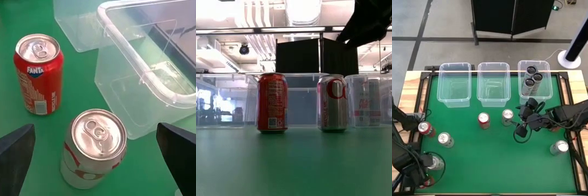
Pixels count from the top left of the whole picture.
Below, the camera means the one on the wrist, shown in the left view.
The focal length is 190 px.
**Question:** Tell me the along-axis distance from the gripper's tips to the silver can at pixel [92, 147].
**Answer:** Close to 5.3 cm.

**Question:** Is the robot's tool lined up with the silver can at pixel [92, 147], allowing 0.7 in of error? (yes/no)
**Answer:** No.

